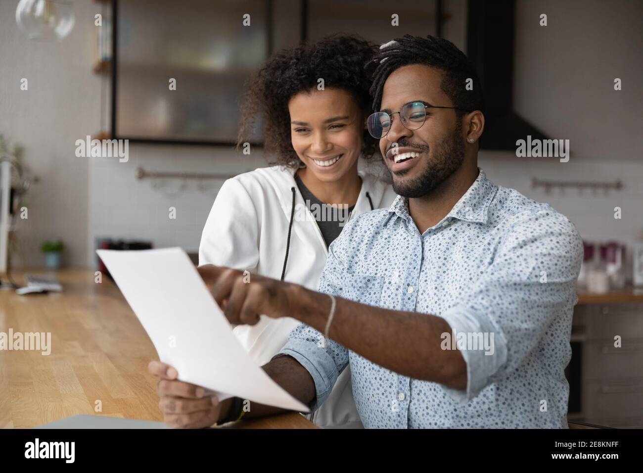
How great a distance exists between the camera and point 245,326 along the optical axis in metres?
1.54

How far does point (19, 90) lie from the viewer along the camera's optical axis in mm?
4094

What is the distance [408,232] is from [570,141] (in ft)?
11.6

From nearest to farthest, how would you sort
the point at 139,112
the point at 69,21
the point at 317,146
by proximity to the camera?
the point at 317,146
the point at 69,21
the point at 139,112

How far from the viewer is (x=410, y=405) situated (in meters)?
1.19

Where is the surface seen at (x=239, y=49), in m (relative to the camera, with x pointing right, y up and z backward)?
(-0.48, 1.10, -3.99)

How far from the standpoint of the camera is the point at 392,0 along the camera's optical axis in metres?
4.13

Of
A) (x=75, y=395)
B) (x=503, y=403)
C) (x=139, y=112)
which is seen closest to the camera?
(x=503, y=403)

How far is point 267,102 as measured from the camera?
6.31ft

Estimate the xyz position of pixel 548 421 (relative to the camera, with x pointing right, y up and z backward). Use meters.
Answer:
(0.38, -0.31, -1.14)

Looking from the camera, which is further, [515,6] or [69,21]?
[515,6]

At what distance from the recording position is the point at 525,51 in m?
4.40

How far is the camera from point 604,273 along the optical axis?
3.55 m

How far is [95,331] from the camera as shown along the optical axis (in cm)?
217

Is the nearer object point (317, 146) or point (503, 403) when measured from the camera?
point (503, 403)

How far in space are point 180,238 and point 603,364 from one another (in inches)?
99.1

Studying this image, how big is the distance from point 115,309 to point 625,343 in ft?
8.30

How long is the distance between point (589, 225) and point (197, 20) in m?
2.87

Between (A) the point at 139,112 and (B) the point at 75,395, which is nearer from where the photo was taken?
(B) the point at 75,395

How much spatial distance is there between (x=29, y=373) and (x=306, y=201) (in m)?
0.77

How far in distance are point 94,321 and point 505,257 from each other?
66.4 inches

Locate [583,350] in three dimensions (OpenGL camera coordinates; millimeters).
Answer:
(1320, -571, -3420)

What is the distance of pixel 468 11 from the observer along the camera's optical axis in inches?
165
